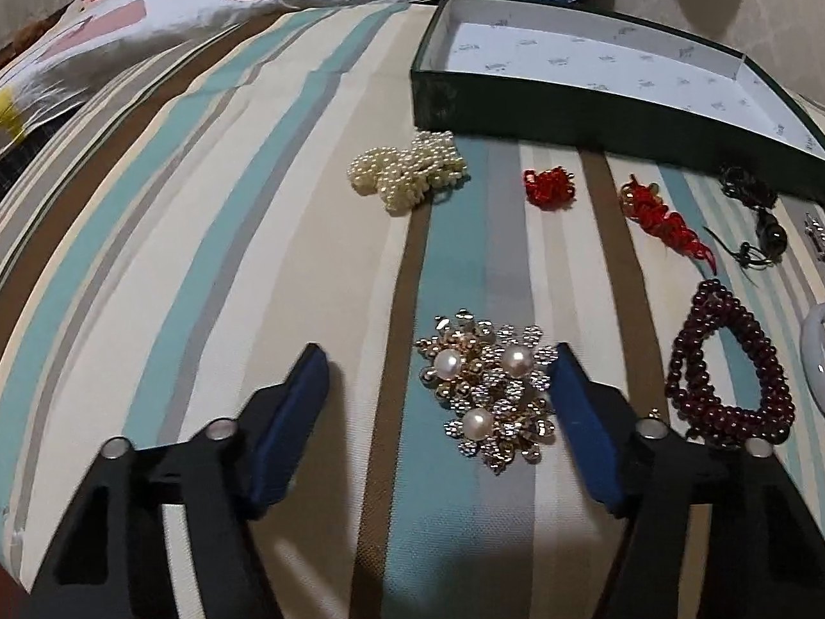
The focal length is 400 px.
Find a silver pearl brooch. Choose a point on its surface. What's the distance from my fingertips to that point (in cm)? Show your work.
Where the fingertips would meet: at (438, 354), depth ≈ 13.1 cm
Silver pearl brooch: at (487, 374), depth ≈ 11.4 cm
Ahead = object depth - fingertip depth = 11.4 - 13.1 = -1.7 cm
Right of the fingertips ≈ 1.5 cm
Down from the fingertips ≈ 0.2 cm
Distance = √(ahead² + right² + down²) = √((-1.7)² + 1.5² + 0.2²) = 2.3 cm
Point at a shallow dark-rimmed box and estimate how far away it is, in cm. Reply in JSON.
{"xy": [533, 70], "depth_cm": 27.2}
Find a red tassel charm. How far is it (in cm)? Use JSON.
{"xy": [643, 206], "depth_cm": 16.6}
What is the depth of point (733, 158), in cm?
18.8
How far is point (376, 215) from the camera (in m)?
0.169
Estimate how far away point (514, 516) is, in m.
0.094
